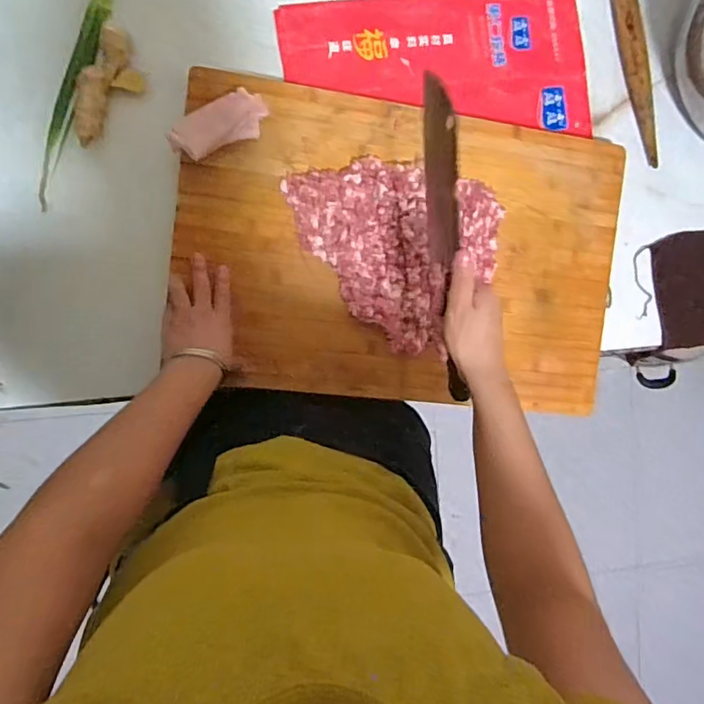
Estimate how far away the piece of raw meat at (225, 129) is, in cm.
62.2
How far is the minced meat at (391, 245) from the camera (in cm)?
66.7
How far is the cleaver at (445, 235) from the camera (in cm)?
50.2
